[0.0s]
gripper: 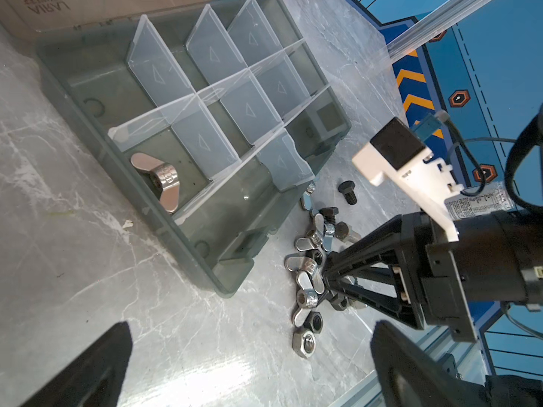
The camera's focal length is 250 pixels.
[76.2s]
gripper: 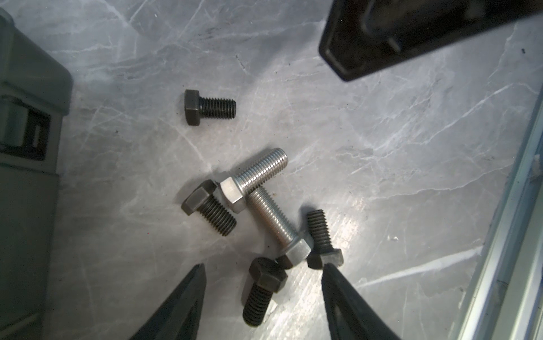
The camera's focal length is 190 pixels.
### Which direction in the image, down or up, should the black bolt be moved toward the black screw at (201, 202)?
Down

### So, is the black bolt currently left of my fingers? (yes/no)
Yes

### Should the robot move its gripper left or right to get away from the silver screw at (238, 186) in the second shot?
Right

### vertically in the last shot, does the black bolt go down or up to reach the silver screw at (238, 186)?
Down

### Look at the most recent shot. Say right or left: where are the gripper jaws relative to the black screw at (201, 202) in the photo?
Right

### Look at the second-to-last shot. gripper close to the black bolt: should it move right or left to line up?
Right

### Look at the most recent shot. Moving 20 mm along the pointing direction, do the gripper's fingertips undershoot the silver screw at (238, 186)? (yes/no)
Yes

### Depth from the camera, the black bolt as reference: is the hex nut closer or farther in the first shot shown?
Closer

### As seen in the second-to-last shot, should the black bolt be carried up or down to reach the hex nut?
Down

